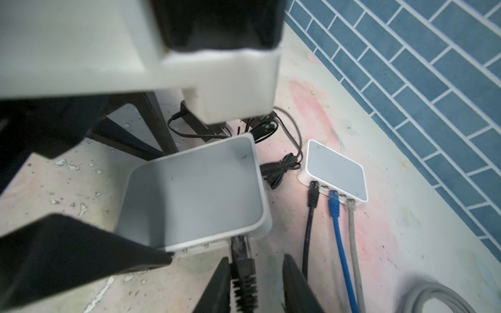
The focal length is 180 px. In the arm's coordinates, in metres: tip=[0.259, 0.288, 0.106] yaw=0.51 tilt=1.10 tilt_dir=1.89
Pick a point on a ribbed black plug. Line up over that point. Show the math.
Ribbed black plug: pixel (242, 276)
Spot straight below the gripper: (251, 265)
Error right in the picture ~ -0.004 m
Error up in the picture ~ -0.005 m
Picture right, in the arm's axes = (cos(yaw), sin(yaw)) = (cos(0.51), sin(0.51)) = (0.873, 0.488)
Picture up, in the arm's axes = (-sin(yaw), cos(yaw)) = (-0.488, 0.873)
Move = error right * picture right + error up * picture up = -0.004 * (0.873, 0.488) + (-0.005) * (-0.488, 0.873) = (-0.001, -0.006) m
New position = tip + move = (0.259, 0.288) + (-0.001, -0.006) = (0.258, 0.282) m
Length of the move = sqrt((-0.001)**2 + (-0.006)**2) = 0.006 m
Lined up before moving (within 0.02 m)? 0.006 < 0.02, so yes
